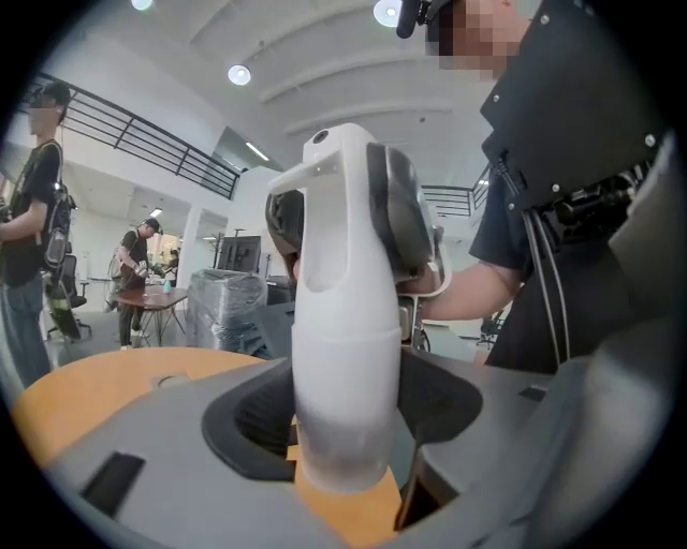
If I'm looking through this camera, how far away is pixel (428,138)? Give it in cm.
roughly 505.8 centimeters
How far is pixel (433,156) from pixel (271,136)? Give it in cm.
roughly 718.5 centimeters
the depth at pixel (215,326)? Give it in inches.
roughly 48.3 inches
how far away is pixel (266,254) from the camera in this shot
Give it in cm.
roughly 331.2 centimeters
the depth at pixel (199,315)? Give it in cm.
roughly 129.3 centimeters
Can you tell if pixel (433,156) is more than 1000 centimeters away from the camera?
nope
